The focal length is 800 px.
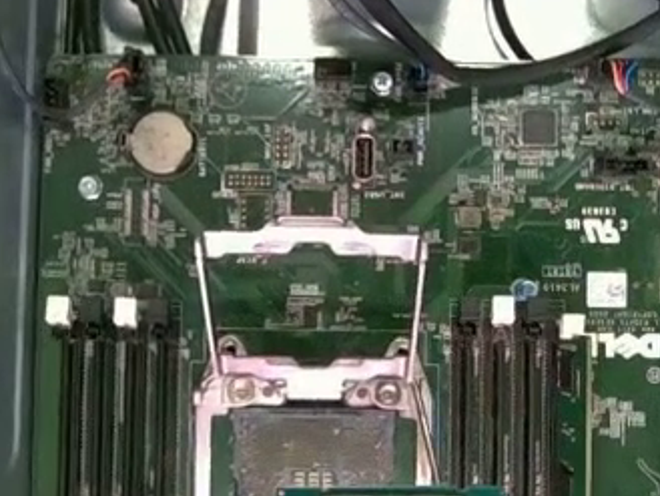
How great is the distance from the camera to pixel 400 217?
10.22 inches

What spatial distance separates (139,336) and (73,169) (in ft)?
0.19

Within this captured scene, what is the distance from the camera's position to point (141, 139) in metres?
0.26

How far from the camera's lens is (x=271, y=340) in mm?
257

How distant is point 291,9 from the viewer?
27.9 cm

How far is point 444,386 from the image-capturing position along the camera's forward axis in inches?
9.99

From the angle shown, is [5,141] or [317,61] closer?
[5,141]

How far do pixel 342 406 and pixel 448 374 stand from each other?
3.6cm

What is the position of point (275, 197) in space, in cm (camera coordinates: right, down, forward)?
(-1.8, -1.6, 26.1)

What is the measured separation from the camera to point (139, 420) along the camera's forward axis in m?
0.25

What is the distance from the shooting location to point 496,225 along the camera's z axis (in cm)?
25.9

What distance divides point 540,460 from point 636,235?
79mm

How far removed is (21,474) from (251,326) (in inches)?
3.37

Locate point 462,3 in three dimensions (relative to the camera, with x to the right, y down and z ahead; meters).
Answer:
(0.046, -0.085, 0.279)

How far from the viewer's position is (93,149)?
0.26m

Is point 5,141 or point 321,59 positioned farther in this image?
point 321,59
